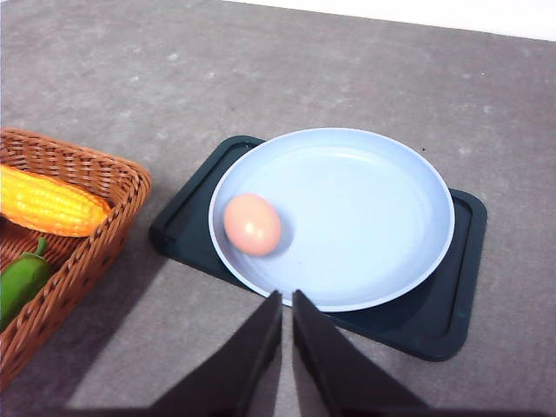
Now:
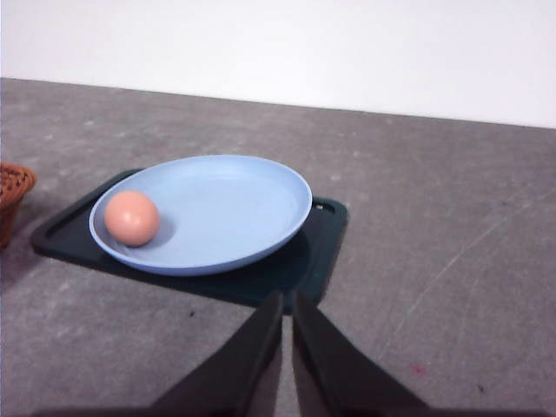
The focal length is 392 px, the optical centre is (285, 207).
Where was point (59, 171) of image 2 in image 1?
[156, 133]
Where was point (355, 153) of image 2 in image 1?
[487, 108]
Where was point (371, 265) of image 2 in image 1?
[519, 295]
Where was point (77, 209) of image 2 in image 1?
[189, 195]
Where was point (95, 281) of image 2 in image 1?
[221, 294]
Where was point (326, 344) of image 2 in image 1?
on the gripper
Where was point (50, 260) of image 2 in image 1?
[172, 262]
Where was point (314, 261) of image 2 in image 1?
[452, 288]
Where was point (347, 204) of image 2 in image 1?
[484, 196]
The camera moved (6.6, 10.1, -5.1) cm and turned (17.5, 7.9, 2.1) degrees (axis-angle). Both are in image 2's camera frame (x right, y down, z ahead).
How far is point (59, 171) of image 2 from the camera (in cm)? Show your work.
Same point in image 1: (156, 133)
Lens distortion: small
Corrected for the turn = (156, 133) rotated by (-17.5, -7.9, -2.1) degrees = (93, 259)
Parallax in y = 259 - 171 = 88 px
Pixels from centre = 259 - 207 = 52 px
Depth = (focal length * move down - pixels from centre * move ahead) / parallax = (392 * 10.1 - 52 * (-5.1)) / 88 = (3959.2 - (-265.2)) / 88 = 4224.4 / 88 = 48.0 cm
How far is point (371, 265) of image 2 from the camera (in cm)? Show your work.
Same point in image 1: (519, 295)
Lens distortion: small
Corrected for the turn = (519, 295) rotated by (-17.5, -7.9, -2.1) degrees = (478, 414)
Parallax in y = 414 - 265 = 149 px
Pixels from centre = 414 - 207 = 207 px
Depth = (focal length * move down - pixels from centre * move ahead) / parallax = (392 * 10.1 - 207 * (-5.1)) / 149 = (3959.2 - (-1055.7)) / 149 = 5014.9 / 149 = 33.7 cm
